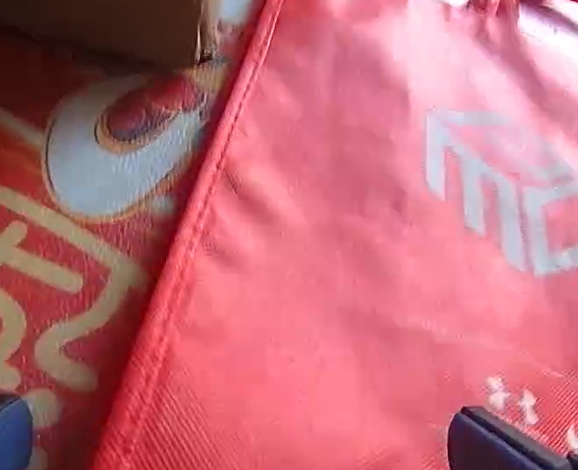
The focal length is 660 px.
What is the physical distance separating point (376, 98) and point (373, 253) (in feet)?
0.320

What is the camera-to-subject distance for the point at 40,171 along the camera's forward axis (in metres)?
0.203

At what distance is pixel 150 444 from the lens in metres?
0.149

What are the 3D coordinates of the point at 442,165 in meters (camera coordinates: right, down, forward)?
(0.067, -0.031, 0.283)

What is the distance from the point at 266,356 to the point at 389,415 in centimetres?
4.0

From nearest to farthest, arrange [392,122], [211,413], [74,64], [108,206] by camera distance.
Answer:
[211,413], [108,206], [74,64], [392,122]

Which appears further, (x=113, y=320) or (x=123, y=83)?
(x=123, y=83)

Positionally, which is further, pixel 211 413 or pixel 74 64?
pixel 74 64

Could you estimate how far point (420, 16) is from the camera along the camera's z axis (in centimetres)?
37.7

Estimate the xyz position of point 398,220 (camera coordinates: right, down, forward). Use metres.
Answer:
(0.041, -0.006, 0.245)

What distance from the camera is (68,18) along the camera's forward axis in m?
0.233

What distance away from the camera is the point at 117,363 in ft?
0.558

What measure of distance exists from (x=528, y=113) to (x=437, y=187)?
0.391ft

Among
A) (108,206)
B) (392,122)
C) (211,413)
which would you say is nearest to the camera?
(211,413)

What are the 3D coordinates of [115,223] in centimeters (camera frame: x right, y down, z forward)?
(-5.4, -0.4, 20.2)

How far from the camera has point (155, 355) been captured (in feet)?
0.539

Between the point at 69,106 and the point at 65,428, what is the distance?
0.125 meters

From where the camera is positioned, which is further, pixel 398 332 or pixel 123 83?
pixel 123 83

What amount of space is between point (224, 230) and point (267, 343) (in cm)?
4.0

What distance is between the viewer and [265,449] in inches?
6.33

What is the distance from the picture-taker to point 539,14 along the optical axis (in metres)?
0.494

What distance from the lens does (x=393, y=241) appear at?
235 millimetres
